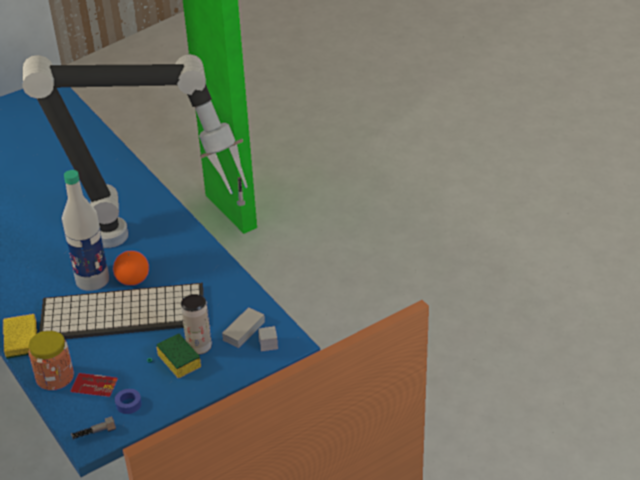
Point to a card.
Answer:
(94, 384)

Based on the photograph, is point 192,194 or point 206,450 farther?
point 192,194

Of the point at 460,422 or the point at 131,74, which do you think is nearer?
the point at 131,74

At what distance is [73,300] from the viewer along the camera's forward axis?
8.804 feet

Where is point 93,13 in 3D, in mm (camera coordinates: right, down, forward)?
(-963, -963, 5132)

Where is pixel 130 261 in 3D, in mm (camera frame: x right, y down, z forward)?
(-424, 48, 2697)

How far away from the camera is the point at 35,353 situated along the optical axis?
7.993 ft

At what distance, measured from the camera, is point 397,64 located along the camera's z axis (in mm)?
5078

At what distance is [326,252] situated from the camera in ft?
13.68

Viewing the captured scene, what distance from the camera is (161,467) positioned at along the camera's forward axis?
1924 millimetres

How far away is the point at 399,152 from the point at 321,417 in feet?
8.53

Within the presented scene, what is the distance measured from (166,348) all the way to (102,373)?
0.14 metres

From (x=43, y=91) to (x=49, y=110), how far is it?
5.7 cm

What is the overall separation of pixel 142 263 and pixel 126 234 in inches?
6.85

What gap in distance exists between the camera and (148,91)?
498.0 cm

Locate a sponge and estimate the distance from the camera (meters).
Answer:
(18, 335), 2.593 meters

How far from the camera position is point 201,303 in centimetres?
249.1

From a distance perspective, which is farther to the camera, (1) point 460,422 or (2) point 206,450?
(1) point 460,422

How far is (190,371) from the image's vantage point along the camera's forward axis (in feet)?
8.28
